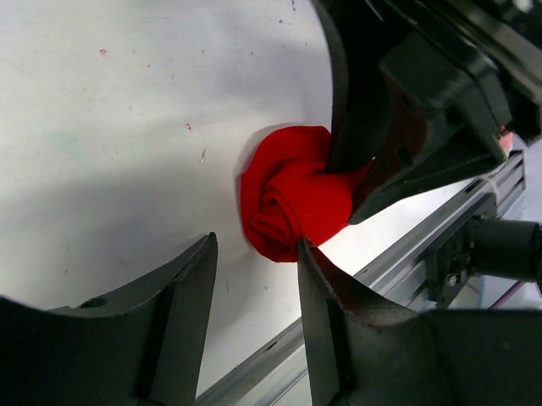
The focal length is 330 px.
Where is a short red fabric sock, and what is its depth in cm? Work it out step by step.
Location: (292, 202)
Edge pixels: (252, 157), (339, 229)
Apparent size = sqrt((339 - 252)^2 + (229 - 157)^2) = 113 px
Real size ≈ 5.7 cm
Distance = focal length * real size / apparent size = 330 * 5.7 / 113 = 16.6 cm
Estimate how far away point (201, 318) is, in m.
0.119
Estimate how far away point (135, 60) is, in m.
0.133
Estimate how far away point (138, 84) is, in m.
0.134
